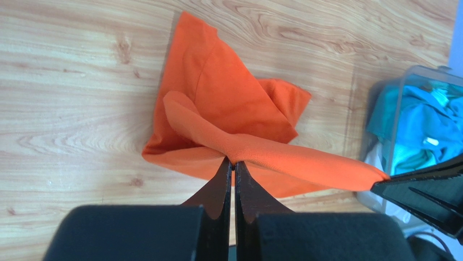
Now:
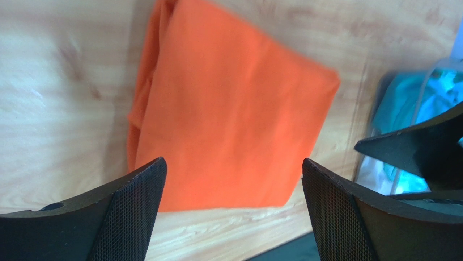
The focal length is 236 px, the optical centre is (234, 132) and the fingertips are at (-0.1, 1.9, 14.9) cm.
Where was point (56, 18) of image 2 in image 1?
[120, 25]
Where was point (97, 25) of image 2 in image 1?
[143, 31]
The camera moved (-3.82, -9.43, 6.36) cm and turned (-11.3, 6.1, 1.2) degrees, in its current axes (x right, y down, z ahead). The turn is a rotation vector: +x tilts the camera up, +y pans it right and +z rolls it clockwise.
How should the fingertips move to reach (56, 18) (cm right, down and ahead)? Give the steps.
Match in image 1: (120, 25)
Lens distortion: small
With the camera's turn undone = (120, 25) rotated by (11.3, -6.1, -1.2) degrees = (67, -44)
Parallax in y = -44 - 18 = -62 px
Pixels from centre = -44 - 132 = -176 px
Depth = (focal length * move down - pixels from centre * move ahead) / parallax = (236 * (-9.43) - (-176) * 6.36) / (-62) = (-2225.48 - (-1119.36)) / (-62) = -1106.12 / (-62) = 17.8 cm
Right of the camera ~ -13.6 cm
Down from the camera ~ -8.8 cm
Offset = (right, down, depth) - fingertips = (-13.6, -8.8, 17.8) - (-0.1, 1.9, 14.9) = (-13.5, -10.7, 2.9) cm
Between the fingers? no
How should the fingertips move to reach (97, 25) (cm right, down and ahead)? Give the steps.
Match in image 1: (143, 31)
Lens distortion: small
With the camera's turn undone = (143, 31) rotated by (11.3, -6.1, -1.2) degrees = (97, -35)
Parallax in y = -35 - 25 = -60 px
Pixels from centre = -35 - 132 = -167 px
Depth = (focal length * move down - pixels from centre * move ahead) / parallax = (236 * (-9.43) - (-167) * 6.36) / (-60) = (-2225.48 - (-1062.12)) / (-60) = -1163.36 / (-60) = 19.4 cm
Right of the camera ~ -11.4 cm
Down from the camera ~ -9.0 cm
Offset = (right, down, depth) - fingertips = (-11.4, -9.0, 19.4) - (-0.1, 1.9, 14.9) = (-11.3, -10.9, 4.5) cm
Between the fingers? no
